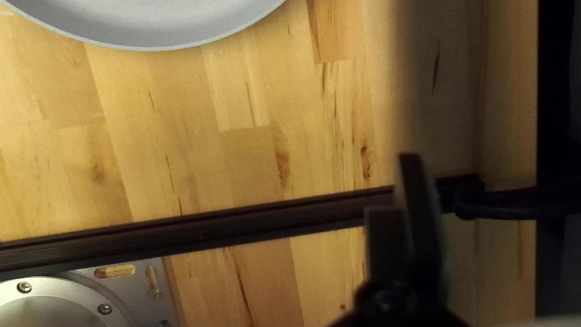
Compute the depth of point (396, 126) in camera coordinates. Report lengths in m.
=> around 0.437 meters
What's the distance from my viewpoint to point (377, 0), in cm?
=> around 40.6 centimeters
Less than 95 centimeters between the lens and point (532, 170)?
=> yep
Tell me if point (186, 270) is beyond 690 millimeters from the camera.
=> nope
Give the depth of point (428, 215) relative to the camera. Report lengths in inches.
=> around 4.6 inches
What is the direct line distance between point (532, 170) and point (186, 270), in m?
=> around 0.260 meters
